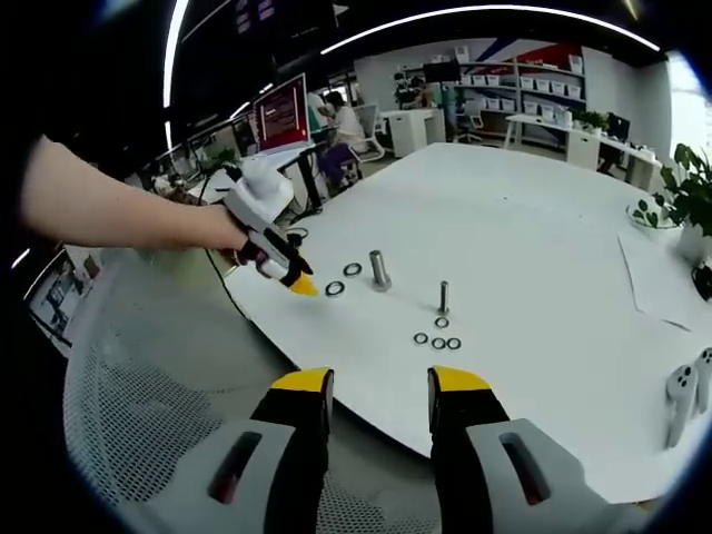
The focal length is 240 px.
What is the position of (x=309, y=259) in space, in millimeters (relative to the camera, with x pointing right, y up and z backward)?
(-127, 15, -488)

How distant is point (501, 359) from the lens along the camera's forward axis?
0.240 meters

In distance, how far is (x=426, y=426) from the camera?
20.4 cm

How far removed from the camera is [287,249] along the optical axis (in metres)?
0.309

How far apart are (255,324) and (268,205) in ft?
0.772

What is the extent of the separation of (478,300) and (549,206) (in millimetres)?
395

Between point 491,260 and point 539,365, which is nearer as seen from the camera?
point 539,365

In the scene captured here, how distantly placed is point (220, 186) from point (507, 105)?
492.3 centimetres

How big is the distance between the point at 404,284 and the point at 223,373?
340 mm

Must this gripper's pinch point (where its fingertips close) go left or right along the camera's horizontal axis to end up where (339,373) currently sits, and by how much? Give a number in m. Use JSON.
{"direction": "left", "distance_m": 0.050}

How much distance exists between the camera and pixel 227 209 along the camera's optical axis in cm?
24.3

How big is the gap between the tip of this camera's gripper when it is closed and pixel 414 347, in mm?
171

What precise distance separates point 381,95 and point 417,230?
5.143 meters

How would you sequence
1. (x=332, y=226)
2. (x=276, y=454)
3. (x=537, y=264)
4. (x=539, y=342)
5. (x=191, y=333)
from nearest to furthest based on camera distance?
(x=276, y=454)
(x=539, y=342)
(x=537, y=264)
(x=191, y=333)
(x=332, y=226)

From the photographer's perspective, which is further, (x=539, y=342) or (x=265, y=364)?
(x=265, y=364)

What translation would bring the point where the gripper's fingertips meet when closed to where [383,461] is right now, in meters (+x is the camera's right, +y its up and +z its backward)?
(0.003, -0.150, -0.058)

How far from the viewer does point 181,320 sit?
0.427 meters

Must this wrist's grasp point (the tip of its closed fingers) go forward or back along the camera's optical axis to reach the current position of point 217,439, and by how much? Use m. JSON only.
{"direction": "back", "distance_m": 0.082}

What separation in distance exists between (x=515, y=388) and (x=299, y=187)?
2.431m

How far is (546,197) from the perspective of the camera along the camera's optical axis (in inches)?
19.63

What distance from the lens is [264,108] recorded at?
0.683 m

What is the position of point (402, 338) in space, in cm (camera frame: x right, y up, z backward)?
(4.2, -9.5, -30.0)

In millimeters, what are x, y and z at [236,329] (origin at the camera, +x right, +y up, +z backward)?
(-248, -117, -376)

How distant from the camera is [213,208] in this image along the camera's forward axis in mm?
234

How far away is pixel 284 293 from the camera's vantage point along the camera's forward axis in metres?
0.421

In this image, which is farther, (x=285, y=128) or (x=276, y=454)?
(x=285, y=128)

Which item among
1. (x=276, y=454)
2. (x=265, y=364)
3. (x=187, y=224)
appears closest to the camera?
(x=276, y=454)
